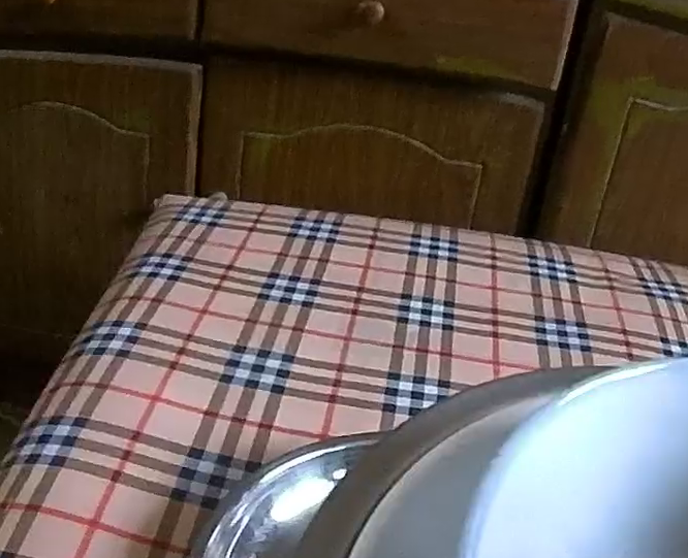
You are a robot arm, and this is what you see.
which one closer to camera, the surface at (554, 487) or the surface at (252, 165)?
surface at (554, 487)

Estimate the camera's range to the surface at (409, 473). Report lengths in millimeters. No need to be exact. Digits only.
118

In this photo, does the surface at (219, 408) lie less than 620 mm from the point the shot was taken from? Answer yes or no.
Yes

